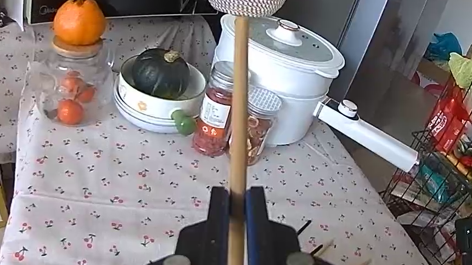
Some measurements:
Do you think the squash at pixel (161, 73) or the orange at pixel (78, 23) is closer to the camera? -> the orange
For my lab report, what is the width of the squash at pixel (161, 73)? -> about 9.7cm
